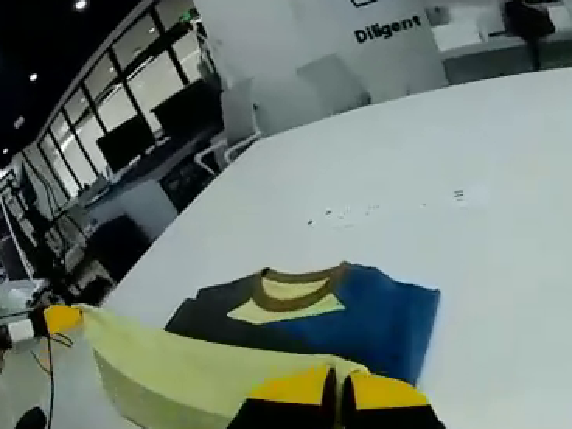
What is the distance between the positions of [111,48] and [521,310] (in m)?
4.80

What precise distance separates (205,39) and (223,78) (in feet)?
1.20

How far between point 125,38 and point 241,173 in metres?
3.79

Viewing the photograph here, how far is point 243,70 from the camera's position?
98.37 inches

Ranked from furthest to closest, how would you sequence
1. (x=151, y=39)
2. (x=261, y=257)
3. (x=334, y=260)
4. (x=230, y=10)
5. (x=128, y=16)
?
1. (x=151, y=39)
2. (x=128, y=16)
3. (x=230, y=10)
4. (x=261, y=257)
5. (x=334, y=260)

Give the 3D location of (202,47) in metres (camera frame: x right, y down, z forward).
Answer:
(-0.706, -1.333, 2.340)

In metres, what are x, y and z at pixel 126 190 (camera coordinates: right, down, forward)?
(-1.210, -0.183, 2.267)

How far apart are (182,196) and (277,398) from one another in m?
2.31

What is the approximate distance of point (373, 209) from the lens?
1.524 ft

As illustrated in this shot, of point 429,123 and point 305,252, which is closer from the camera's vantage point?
point 305,252

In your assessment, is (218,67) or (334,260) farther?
(218,67)

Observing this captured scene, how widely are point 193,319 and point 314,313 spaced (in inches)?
7.33

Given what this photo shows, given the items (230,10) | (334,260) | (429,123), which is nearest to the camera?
(334,260)

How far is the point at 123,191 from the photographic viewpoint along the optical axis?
2.29 m

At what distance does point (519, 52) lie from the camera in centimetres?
150.7

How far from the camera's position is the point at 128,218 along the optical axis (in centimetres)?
243.2

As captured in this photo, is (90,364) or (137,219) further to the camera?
(137,219)

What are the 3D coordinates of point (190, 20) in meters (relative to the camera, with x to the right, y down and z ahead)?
(-1.122, -2.111, 3.055)

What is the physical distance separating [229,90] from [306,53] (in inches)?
28.45

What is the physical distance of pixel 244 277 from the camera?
18.09 inches

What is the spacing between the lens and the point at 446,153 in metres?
0.50

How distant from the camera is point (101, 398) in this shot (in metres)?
0.37

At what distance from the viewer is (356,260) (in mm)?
388
